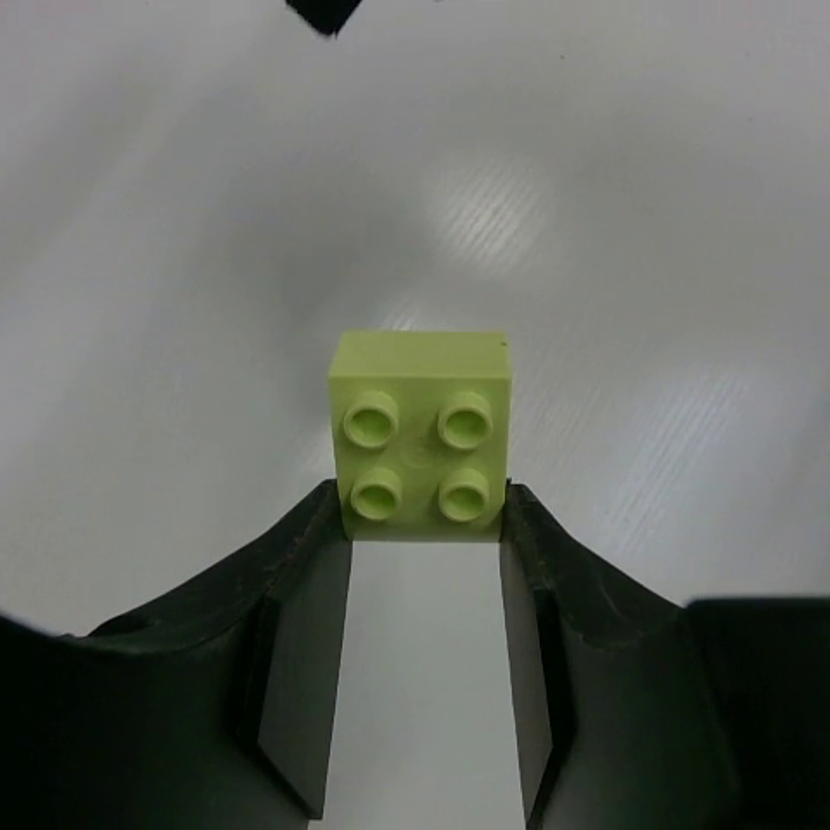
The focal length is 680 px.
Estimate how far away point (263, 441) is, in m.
0.317
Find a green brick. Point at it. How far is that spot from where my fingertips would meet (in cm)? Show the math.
Where the fingertips would meet: at (425, 500), depth ≈ 14.9 cm
Green brick: at (421, 398), depth ≈ 11.6 cm
Ahead = object depth − fingertip depth = 11.6 − 14.9 = -3.3 cm
Right of the fingertips ≈ 0.1 cm
Down from the fingertips ≈ -2.2 cm
Straight-line distance = √(ahead² + right² + down²) = √((-3.3)² + 0.1² + (-2.2)²) = 4.0 cm
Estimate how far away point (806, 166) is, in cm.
39.4
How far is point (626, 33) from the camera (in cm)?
38.2
